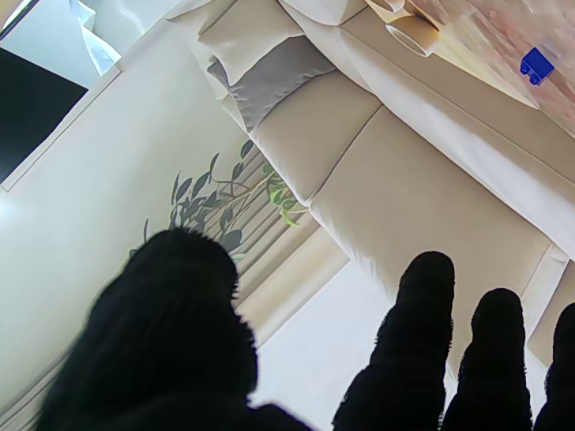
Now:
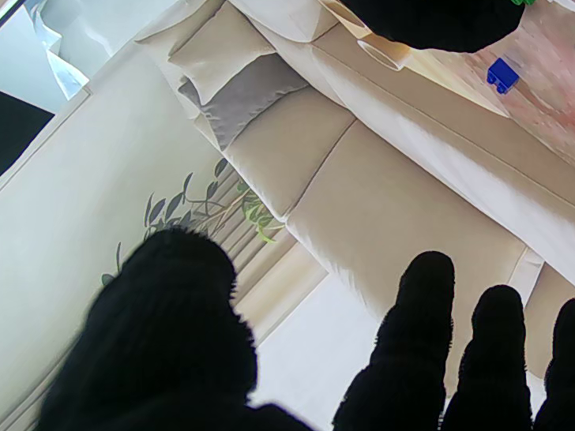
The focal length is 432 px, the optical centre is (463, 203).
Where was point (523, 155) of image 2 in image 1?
[552, 148]
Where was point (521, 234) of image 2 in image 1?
[547, 229]
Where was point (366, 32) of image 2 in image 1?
[395, 17]
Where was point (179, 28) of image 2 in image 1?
[209, 7]
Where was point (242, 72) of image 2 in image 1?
[270, 53]
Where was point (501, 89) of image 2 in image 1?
[534, 80]
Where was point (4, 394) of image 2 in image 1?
[35, 361]
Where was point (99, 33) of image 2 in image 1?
[131, 10]
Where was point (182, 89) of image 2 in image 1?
[210, 69]
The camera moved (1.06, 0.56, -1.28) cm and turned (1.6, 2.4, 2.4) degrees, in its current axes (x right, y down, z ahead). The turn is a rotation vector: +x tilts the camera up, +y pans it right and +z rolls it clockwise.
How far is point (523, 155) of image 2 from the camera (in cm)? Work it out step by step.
In image 1: (552, 148)
Lens distortion: small
Without the rotation = (552, 148) rotated by (-1.6, -2.4, -2.4) degrees = (531, 157)
Disparity in x = 531 - 523 = 8 px, too small to triangulate
Depth by eye ≈ 62.0 cm
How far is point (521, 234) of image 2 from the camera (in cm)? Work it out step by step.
In image 1: (547, 229)
Lens distortion: small
Without the rotation = (547, 229) rotated by (-1.6, -2.4, -2.4) degrees = (530, 238)
Disparity in x = 530 - 521 = 9 px, too small to triangulate
Depth by eye ≈ 58.3 cm
